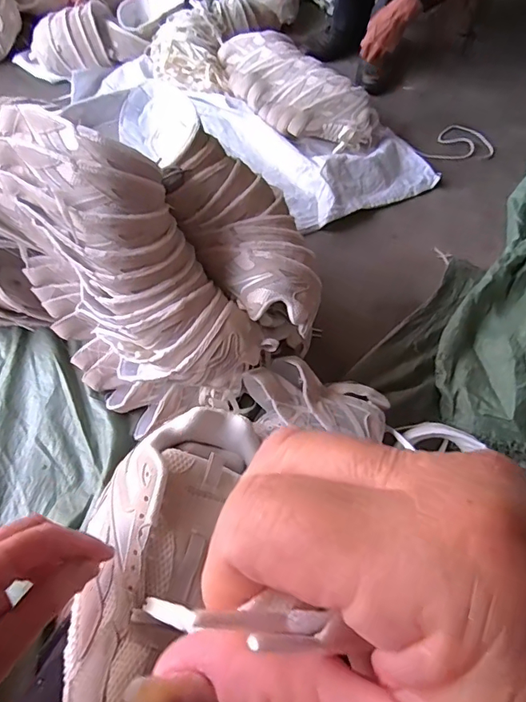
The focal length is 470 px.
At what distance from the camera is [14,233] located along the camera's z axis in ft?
2.390

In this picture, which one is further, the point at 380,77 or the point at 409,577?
the point at 380,77

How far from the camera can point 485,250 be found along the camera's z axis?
1085 mm

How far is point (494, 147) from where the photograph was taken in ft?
4.166

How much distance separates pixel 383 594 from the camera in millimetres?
78

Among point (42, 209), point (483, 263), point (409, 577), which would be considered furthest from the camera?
point (483, 263)

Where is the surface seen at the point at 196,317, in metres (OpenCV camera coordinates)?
(-0.092, -0.046, 0.650)

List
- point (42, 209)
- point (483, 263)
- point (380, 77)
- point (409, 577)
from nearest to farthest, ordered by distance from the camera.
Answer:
point (409, 577)
point (42, 209)
point (483, 263)
point (380, 77)

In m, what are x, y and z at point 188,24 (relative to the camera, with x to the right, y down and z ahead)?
(-0.212, -0.928, 1.340)

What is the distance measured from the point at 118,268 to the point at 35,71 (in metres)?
1.184

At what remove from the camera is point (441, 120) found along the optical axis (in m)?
1.305

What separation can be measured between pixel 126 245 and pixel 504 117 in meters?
1.314

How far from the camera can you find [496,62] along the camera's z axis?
1559mm

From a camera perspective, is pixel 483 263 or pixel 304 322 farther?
pixel 483 263

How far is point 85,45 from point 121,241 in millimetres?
1132

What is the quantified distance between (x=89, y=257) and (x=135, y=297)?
0.075 m

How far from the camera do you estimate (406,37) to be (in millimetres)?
1516

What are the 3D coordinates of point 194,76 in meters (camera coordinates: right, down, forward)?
(-0.194, -0.779, 1.338)

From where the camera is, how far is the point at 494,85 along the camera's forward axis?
149.6 cm

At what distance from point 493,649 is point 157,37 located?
1649 mm

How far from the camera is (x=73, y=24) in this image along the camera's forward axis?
4.456ft

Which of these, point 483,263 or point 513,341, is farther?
point 483,263

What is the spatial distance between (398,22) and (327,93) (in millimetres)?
241
